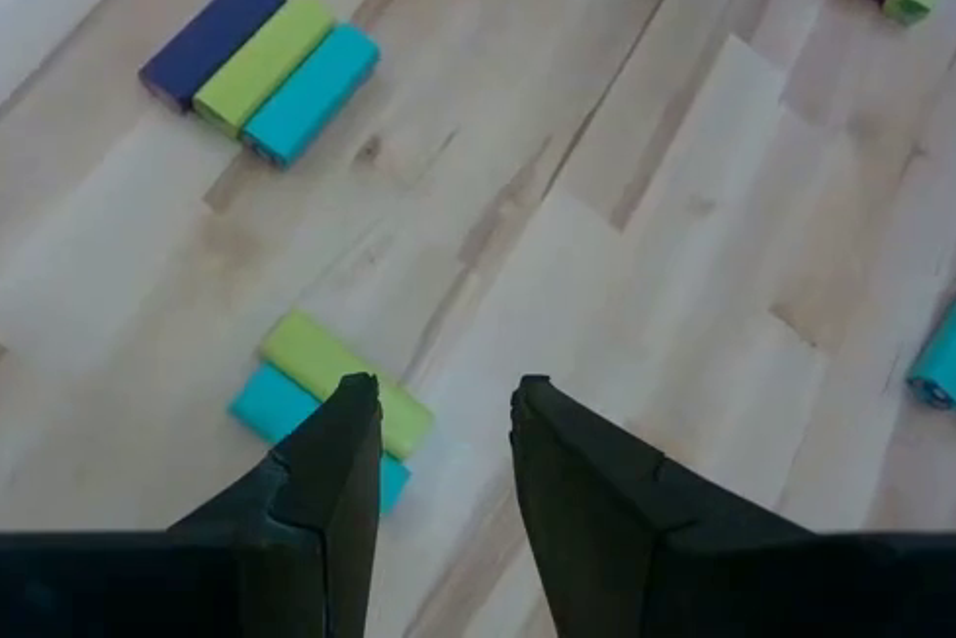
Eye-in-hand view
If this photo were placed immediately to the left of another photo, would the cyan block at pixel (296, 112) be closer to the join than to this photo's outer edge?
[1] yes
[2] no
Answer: 2
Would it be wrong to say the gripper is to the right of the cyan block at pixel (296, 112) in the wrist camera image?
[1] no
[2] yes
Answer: 1
